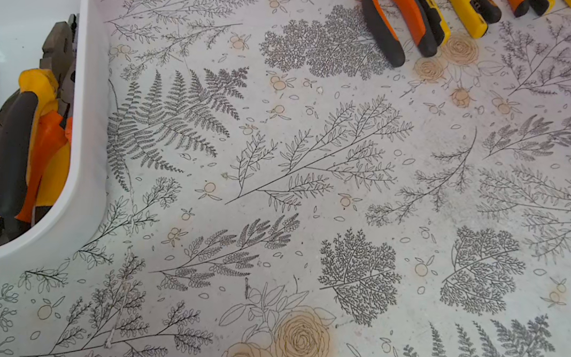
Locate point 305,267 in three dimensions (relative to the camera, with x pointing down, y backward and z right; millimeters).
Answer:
(57, -246, 14)

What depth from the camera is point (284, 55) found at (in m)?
0.314

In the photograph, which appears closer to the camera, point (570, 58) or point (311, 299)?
point (311, 299)

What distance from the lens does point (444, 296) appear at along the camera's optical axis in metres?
0.236

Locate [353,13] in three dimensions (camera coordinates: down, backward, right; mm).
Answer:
(-144, -329, 64)

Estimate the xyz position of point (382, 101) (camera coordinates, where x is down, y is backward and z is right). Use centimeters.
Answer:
(-6.0, -29.3, 8.1)

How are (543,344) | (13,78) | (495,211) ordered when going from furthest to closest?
(13,78) > (495,211) > (543,344)

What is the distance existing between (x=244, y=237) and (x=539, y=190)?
0.730 ft

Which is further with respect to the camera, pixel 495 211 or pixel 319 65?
pixel 319 65

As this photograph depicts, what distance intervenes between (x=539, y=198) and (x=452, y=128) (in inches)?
3.10

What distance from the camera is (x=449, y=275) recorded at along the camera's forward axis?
0.241 meters

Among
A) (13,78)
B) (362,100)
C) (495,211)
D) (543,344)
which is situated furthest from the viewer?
(13,78)

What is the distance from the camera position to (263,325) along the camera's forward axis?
23.4 centimetres

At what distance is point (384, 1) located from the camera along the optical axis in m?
0.343

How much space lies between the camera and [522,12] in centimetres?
32.1

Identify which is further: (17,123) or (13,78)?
(13,78)

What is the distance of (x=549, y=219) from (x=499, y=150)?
58 millimetres

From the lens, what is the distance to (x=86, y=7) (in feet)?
0.858

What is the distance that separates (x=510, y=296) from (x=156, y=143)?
27.5cm

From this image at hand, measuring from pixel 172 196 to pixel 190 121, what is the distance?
6.0cm

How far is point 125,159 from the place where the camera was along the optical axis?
11.10 inches

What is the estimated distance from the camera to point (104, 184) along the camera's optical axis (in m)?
0.260

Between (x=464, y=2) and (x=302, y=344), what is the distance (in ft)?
1.020
